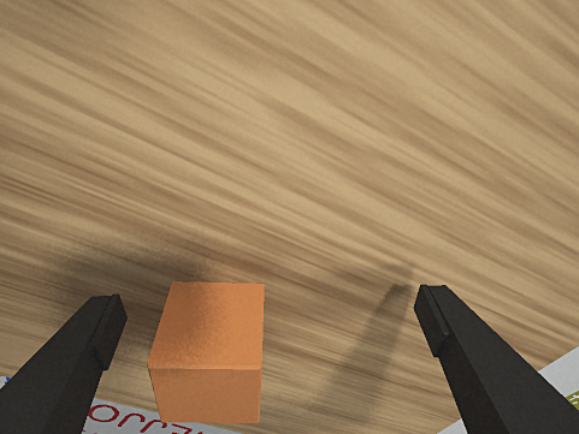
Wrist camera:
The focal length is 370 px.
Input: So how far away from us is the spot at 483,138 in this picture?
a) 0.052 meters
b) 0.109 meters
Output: b) 0.109 meters
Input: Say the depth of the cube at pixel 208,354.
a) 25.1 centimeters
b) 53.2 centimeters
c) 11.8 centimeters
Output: c) 11.8 centimeters
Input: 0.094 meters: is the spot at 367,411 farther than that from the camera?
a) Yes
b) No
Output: a) Yes
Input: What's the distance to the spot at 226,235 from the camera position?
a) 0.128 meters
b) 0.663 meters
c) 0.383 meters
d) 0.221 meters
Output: a) 0.128 meters
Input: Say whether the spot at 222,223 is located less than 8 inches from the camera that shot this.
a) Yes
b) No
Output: a) Yes
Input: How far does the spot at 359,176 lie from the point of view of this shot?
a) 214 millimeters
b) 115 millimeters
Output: b) 115 millimeters
